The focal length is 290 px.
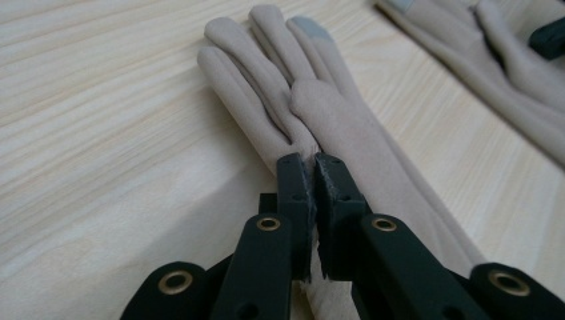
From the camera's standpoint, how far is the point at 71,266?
0.101 m

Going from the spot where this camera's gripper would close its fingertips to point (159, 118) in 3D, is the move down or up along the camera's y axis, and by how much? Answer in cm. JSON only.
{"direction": "up", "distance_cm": 2.7}

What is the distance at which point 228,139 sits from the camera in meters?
0.138

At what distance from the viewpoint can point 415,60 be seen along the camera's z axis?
7.99 inches

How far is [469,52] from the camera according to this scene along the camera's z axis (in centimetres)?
20.1

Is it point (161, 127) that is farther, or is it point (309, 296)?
point (161, 127)

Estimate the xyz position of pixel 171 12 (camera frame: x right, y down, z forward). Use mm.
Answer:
(-64, -85, 166)

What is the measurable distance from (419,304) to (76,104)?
14.8 cm

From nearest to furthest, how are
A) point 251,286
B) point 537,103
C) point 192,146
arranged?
point 251,286
point 192,146
point 537,103

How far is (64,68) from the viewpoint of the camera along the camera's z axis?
0.134 metres

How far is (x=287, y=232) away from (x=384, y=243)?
0.072 feet

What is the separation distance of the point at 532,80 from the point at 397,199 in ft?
0.503

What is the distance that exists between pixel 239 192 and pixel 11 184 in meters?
0.085

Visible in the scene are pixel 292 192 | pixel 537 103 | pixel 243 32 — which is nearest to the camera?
pixel 292 192

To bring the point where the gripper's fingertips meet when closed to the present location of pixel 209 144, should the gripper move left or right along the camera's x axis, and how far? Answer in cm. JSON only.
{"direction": "left", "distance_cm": 4.3}

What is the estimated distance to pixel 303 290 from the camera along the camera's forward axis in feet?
0.310

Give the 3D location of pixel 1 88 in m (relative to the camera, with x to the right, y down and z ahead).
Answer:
(-0.119, -0.030, 0.122)

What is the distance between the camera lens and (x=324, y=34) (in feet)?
0.567

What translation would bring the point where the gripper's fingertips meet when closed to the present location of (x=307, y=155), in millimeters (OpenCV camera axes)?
(0, -9, 2)

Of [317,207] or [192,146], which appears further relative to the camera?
[192,146]

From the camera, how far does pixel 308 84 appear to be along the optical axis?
133 millimetres

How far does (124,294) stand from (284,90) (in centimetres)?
10.5

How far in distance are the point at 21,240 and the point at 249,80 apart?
108mm

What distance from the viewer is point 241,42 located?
148mm

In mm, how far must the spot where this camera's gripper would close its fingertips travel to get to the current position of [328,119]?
30

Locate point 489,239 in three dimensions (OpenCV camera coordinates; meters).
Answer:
(0.108, 0.041, 0.149)

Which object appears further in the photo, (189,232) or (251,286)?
(189,232)
